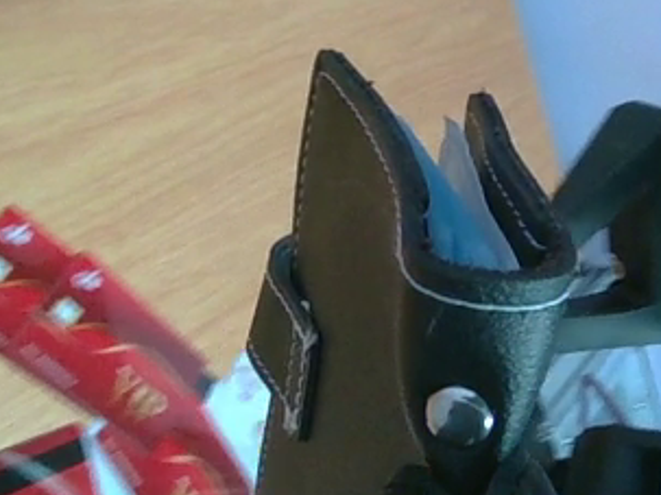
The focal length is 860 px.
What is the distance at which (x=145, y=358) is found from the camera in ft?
1.365

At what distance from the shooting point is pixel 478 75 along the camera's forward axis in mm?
658

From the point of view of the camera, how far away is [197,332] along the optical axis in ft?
1.443

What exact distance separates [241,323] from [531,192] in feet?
1.217

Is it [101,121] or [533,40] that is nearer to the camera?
[101,121]

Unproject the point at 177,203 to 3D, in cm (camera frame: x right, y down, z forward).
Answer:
(-7.4, -2.2, 43.8)

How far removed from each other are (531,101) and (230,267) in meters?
0.366

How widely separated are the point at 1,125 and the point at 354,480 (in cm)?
31.1

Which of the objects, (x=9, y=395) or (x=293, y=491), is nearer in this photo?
(x=293, y=491)

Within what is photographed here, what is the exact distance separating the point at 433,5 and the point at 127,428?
1.229ft

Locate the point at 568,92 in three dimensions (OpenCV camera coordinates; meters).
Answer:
(0.216, -0.141, 0.752)

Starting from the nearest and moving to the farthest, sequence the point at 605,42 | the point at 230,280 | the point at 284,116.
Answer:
the point at 230,280 < the point at 284,116 < the point at 605,42

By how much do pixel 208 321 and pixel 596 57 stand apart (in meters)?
0.454

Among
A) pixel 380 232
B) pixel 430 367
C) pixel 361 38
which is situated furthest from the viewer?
pixel 361 38

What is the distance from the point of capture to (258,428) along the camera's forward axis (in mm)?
462

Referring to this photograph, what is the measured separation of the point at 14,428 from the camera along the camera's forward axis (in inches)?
14.58

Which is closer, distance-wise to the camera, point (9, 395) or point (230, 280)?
point (9, 395)

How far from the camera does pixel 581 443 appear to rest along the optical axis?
529 millimetres

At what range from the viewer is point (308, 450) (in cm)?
12.7

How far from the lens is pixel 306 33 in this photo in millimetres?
517

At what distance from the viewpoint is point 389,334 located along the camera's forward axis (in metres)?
0.102

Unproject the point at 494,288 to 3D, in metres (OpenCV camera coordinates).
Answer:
(0.015, 0.004, 0.079)

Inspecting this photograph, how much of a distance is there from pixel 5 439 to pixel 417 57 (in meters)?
0.367
